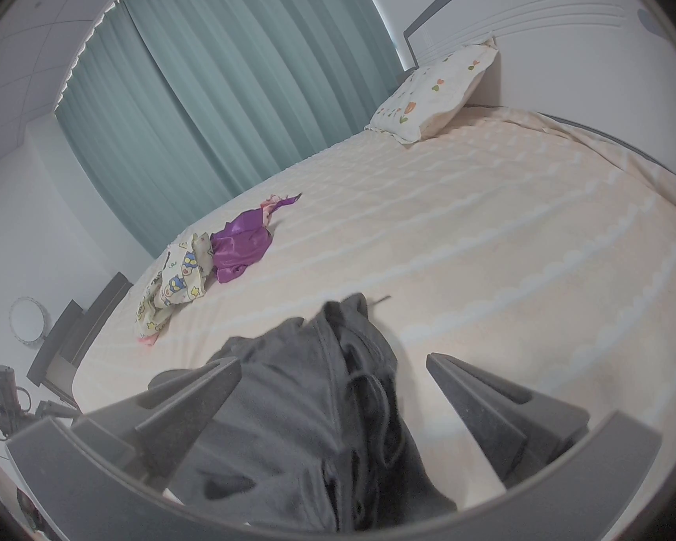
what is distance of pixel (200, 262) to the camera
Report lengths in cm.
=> 39.1 centimetres
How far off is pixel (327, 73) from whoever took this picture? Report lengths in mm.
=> 1011 millimetres
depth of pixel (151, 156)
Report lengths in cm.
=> 124.7 centimetres
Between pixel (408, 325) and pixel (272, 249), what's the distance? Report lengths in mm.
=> 304 millimetres
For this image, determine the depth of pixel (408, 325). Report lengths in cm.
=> 17.4 centimetres
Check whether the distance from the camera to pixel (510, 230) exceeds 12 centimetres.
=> Yes
